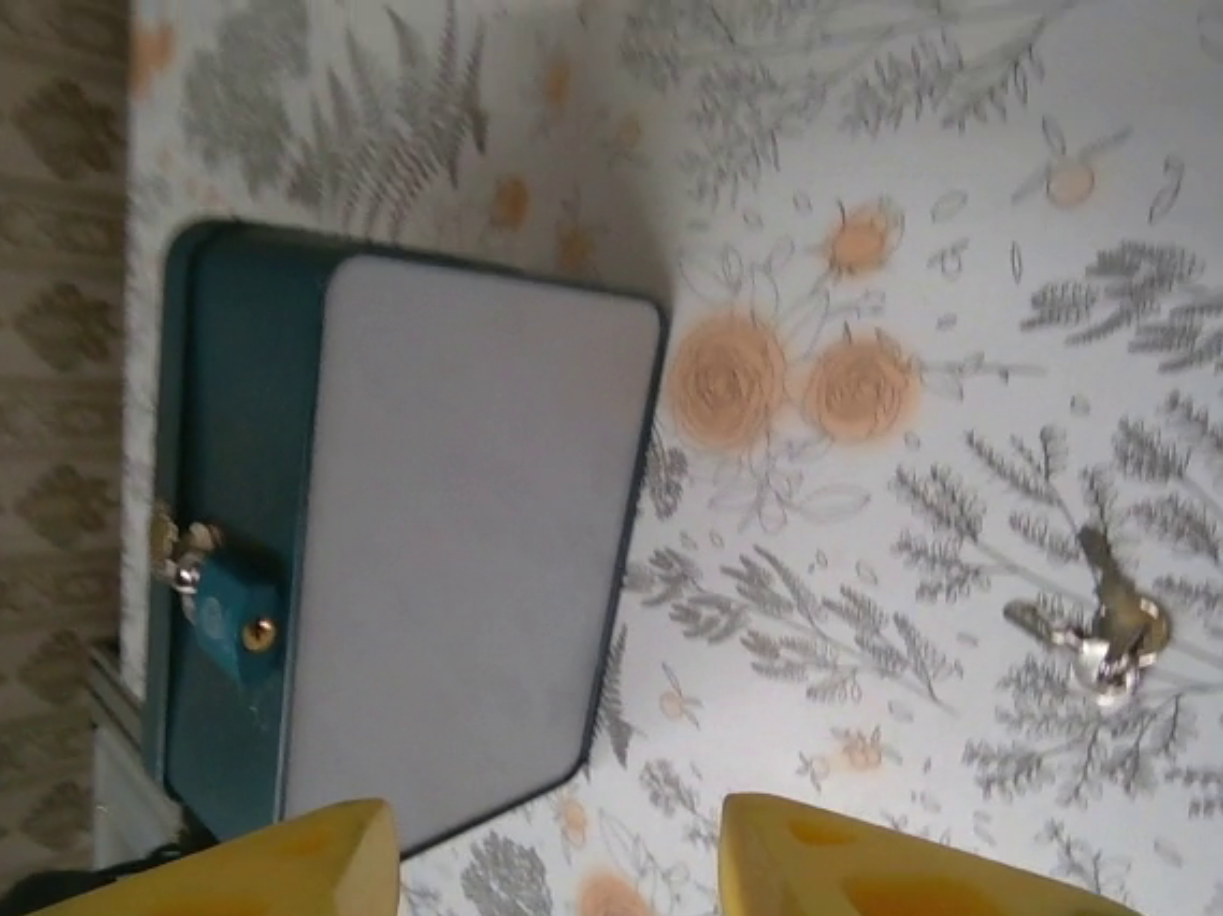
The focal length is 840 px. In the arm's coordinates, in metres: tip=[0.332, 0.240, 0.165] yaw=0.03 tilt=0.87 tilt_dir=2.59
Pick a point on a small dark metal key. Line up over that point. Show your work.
Small dark metal key: pixel (1103, 637)
Where the gripper would land: (997, 647)
Gap right in the picture ~ 0.022 m
Gap up in the picture ~ 0.004 m
Picture right, in the arm's axes = (cos(yaw), sin(yaw)) = (cos(0.03), sin(0.03)) = (1.000, 0.030)
Picture up, in the arm's axes = (-sin(yaw), cos(yaw)) = (-0.030, 1.000)
Move = gap right * picture right + gap up * picture up = 0.022 * (1.000, 0.030) + 0.004 * (-0.030, 1.000) = (0.022, 0.005) m
Target = tip + move = (0.332, 0.240) + (0.022, 0.005) = (0.354, 0.245) m
Distance to move = sqrt(0.022**2 + 0.005**2) = 0.023 m
Lined up before moving (within 0.02 m)? 0.023 >= 0.02, so no
